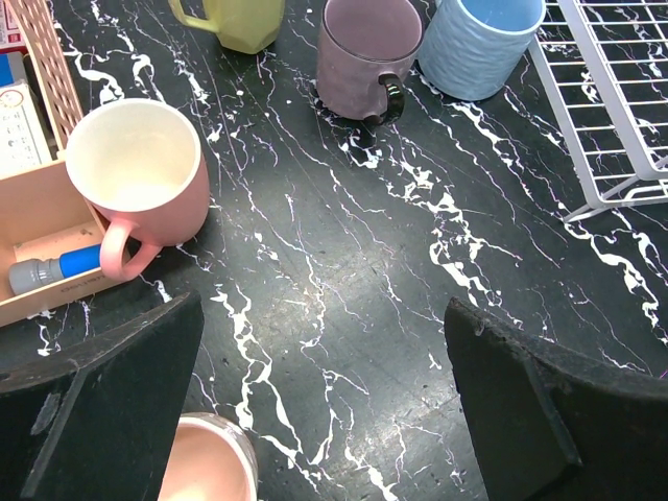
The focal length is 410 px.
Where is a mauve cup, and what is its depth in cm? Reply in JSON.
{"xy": [370, 41], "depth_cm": 38.3}
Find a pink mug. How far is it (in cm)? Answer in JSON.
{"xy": [136, 159], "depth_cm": 30.2}
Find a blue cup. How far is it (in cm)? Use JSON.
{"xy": [476, 39], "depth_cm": 37.0}
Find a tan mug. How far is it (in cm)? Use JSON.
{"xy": [246, 25], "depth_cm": 37.6}
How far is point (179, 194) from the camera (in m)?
0.26
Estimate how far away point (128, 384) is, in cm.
9.5
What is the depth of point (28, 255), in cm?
32.5
